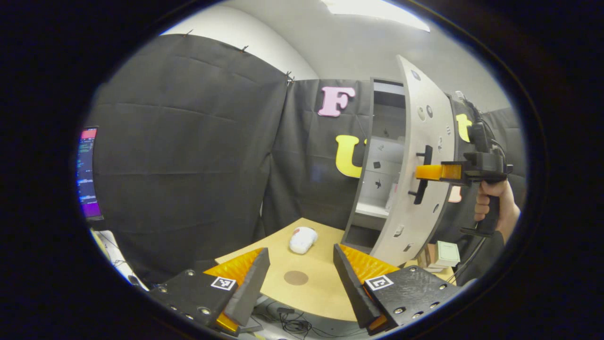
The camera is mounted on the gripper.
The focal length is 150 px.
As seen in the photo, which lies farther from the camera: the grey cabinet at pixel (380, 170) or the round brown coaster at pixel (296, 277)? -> The grey cabinet.
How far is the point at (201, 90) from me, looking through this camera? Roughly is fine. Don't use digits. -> Twenty-seven inches.
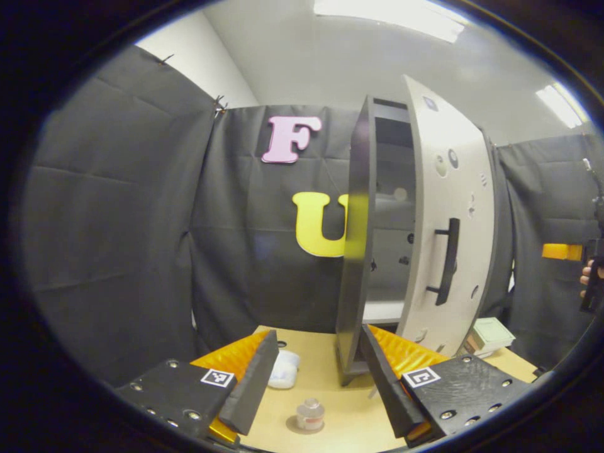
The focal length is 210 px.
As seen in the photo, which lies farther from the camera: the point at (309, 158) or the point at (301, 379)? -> The point at (309, 158).
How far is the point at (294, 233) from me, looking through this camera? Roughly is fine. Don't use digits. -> Thirty-eight inches.
